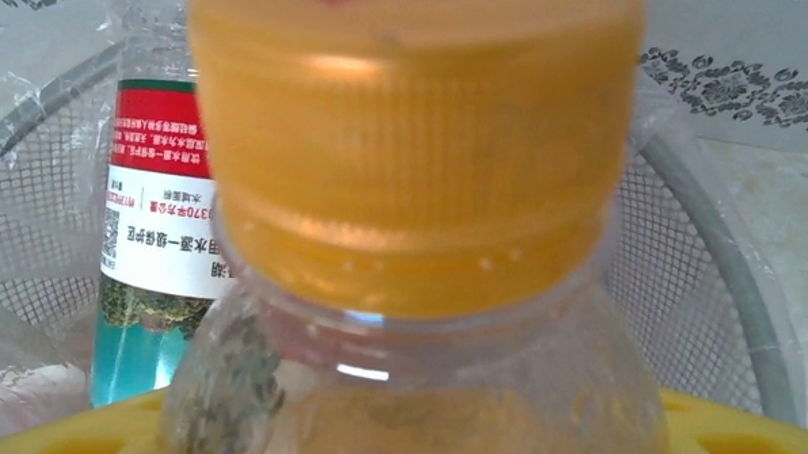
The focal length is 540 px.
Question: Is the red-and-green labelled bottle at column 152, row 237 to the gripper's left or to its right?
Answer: Left.

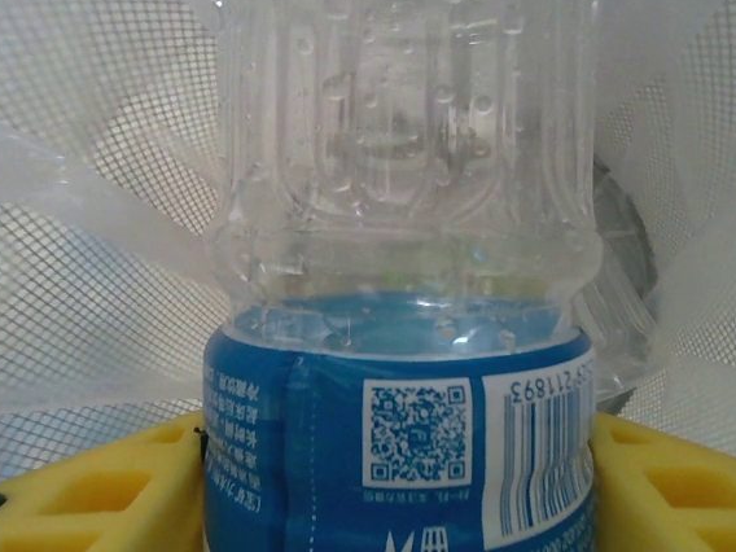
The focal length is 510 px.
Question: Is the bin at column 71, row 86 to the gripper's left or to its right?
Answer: Left.

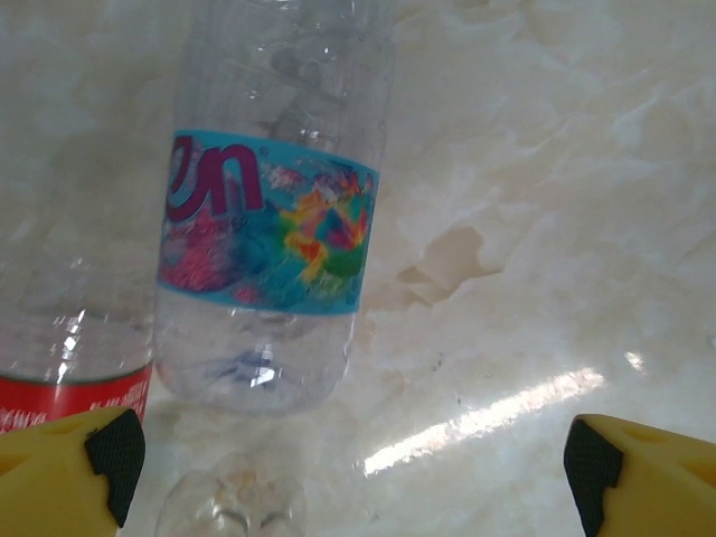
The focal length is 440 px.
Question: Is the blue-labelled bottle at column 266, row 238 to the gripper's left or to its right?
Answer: Left.

